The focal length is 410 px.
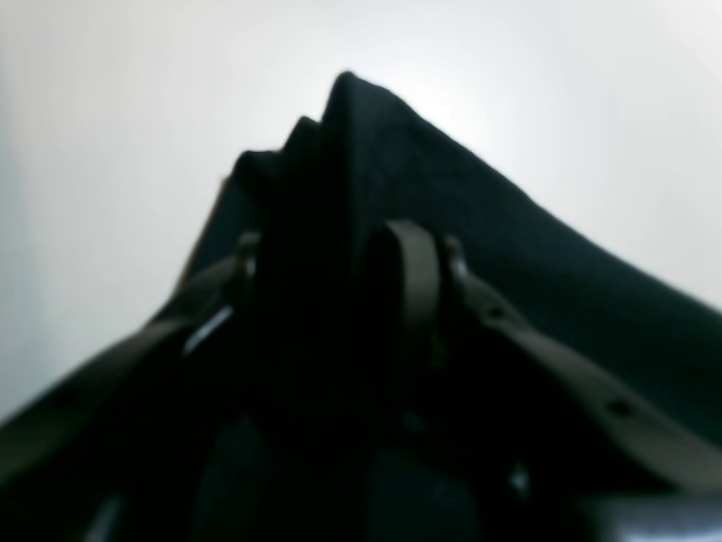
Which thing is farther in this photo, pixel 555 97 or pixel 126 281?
pixel 555 97

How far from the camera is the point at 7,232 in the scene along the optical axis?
0.106 meters

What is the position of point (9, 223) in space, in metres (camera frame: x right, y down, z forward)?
(-0.097, -0.013, 0.107)

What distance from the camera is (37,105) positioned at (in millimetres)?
113

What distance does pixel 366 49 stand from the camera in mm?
143

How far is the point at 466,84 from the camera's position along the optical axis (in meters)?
0.151

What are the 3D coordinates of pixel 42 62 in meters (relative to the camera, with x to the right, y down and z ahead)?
(-0.094, -0.061, 0.114)

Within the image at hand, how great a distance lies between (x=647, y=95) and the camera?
6.95 inches

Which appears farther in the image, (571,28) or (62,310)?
(571,28)

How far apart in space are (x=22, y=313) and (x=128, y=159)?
52 mm

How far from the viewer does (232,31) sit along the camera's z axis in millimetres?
131

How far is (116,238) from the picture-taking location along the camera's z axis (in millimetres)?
115

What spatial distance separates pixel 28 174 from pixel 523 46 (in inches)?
6.92

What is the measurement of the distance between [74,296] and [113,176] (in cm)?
3.6

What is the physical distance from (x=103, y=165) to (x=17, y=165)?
0.022 metres

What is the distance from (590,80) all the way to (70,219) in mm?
193

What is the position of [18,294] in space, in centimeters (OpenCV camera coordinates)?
(-9.4, 0.6, 10.5)

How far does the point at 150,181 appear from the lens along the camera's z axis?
119mm

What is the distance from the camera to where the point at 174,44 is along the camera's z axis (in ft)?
0.412

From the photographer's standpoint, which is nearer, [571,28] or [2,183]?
[2,183]
